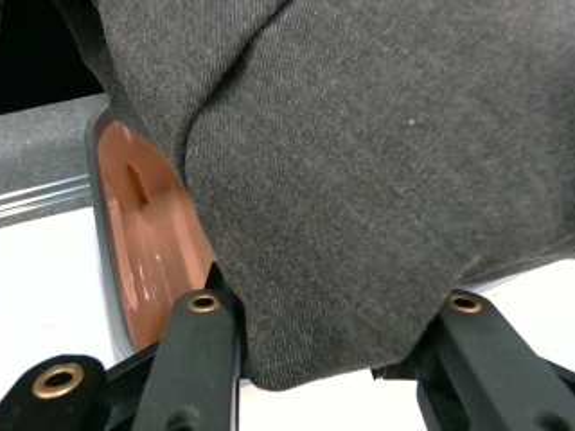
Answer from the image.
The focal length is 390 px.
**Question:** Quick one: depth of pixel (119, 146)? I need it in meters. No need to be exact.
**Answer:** ~0.26 m.

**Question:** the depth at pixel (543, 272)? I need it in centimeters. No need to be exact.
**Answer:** ~30 cm.

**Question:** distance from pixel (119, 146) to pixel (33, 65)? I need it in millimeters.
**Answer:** ~1031 mm.

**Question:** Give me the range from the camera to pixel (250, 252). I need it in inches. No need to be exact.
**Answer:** ~3 in.

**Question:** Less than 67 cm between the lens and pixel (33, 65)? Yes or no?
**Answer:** No.

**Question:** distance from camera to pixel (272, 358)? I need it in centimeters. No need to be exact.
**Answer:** ~7 cm.

